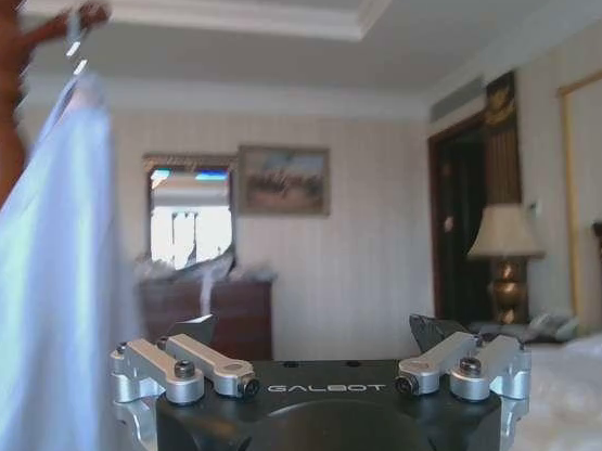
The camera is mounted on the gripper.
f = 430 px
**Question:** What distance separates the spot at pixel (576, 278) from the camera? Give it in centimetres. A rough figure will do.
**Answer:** Roughly 246 centimetres.

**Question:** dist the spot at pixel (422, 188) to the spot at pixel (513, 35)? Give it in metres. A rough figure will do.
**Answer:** It comes to 1.51 metres.

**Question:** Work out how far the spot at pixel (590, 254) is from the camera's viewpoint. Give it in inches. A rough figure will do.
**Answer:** 93 inches from the camera.

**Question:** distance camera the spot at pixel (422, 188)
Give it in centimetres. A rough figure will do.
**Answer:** That's 404 centimetres.

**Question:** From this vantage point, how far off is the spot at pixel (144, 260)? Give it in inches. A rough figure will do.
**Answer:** Somewhere near 119 inches.

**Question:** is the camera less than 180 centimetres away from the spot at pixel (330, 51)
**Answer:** no

